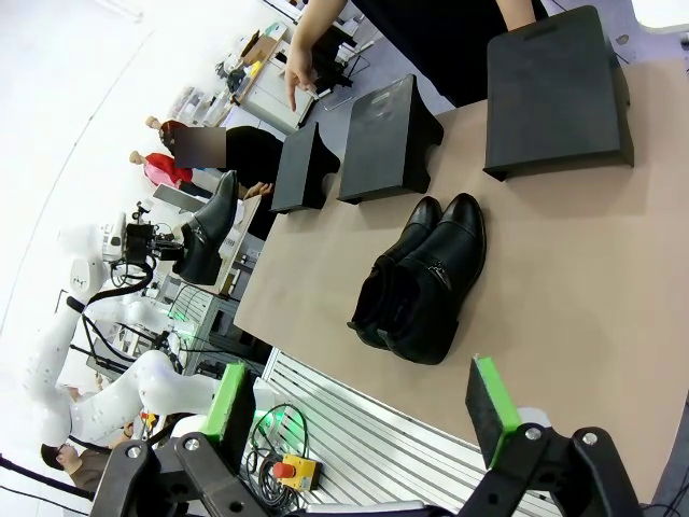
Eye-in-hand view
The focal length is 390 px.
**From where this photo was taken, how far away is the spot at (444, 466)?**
595 mm

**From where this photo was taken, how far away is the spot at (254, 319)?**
1101 mm

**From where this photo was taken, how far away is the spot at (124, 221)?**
756 mm

